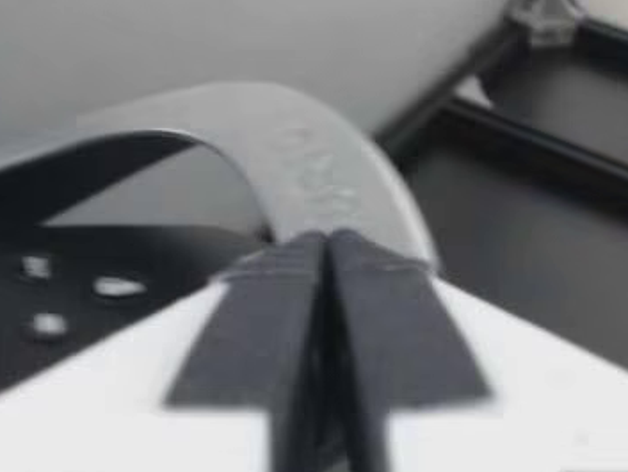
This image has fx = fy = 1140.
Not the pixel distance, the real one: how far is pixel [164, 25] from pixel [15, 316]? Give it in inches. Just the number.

12.9

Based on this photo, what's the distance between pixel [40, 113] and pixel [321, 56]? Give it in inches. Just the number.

8.4

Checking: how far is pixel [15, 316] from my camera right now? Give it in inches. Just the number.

7.5

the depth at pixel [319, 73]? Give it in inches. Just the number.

25.1

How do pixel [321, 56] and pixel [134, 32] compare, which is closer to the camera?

pixel [134, 32]

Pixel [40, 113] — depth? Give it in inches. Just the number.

18.0

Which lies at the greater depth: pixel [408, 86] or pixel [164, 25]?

pixel [408, 86]

